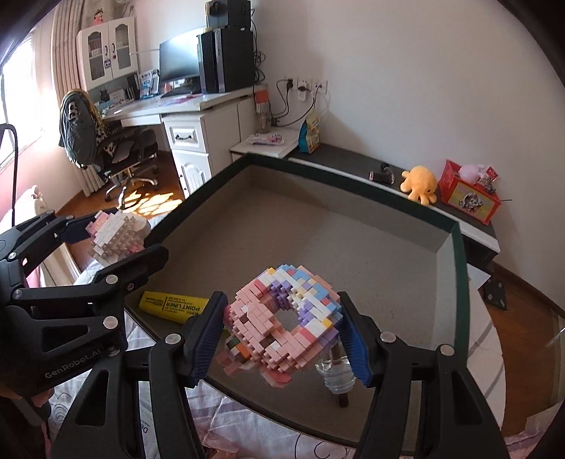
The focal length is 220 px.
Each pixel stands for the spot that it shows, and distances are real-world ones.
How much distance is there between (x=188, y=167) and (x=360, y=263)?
1.114 metres

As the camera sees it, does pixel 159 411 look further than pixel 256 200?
No

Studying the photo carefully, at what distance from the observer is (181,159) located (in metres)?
1.046

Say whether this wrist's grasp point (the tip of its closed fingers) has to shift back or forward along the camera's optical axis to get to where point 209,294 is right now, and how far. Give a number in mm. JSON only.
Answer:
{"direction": "forward", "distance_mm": 63}

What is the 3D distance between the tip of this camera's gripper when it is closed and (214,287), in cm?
9.2

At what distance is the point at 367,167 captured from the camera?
998mm

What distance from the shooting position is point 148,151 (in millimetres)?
1357

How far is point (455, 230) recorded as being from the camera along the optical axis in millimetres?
187

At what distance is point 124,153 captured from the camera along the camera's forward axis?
1227mm

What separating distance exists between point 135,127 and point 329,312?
1673 mm

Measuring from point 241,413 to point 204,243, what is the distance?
0.175 metres

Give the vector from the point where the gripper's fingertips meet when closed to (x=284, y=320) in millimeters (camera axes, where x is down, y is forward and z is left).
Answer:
(31, 50, -4)

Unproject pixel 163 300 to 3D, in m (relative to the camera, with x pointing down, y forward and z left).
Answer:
(0.053, 0.174, 0.105)

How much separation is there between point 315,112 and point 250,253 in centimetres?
115.6

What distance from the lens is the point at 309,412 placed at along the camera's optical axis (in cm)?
12.4

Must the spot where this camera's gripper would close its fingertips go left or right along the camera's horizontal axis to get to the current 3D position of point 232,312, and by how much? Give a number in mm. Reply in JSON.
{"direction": "left", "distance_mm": 23}

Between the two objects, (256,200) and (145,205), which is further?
(145,205)

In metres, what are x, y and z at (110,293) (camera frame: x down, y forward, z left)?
(0.025, 0.080, 0.081)

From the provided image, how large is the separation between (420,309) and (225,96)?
1095 mm

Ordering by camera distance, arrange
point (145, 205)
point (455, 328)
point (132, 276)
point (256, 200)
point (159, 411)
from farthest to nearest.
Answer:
point (145, 205) > point (256, 200) > point (455, 328) > point (132, 276) > point (159, 411)

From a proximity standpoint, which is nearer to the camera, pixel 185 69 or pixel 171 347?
pixel 171 347

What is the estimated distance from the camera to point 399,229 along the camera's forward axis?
234 millimetres

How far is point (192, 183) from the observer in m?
1.148

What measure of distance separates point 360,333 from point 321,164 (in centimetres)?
103.8

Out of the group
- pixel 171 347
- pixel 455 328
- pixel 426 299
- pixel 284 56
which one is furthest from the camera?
pixel 284 56

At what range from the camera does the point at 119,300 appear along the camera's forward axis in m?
0.082

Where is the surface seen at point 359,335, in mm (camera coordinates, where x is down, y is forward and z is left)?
(36, 75, -31)
